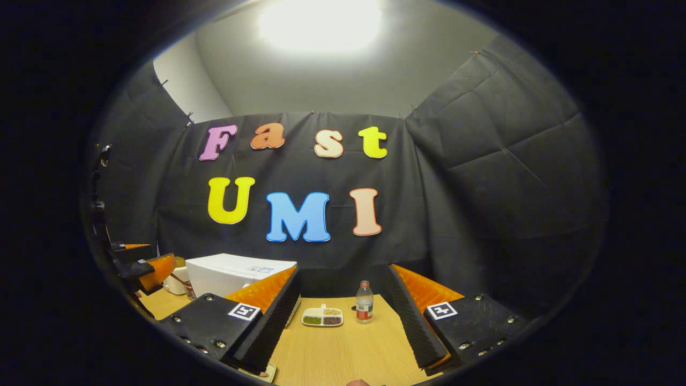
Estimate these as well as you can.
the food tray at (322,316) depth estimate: 498 mm
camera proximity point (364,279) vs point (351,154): Point (364,279)
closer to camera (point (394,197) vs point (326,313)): Point (326,313)
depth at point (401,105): 2141 mm
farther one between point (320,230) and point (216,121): Point (216,121)
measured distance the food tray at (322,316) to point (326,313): 29 mm
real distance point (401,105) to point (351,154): 1864 mm
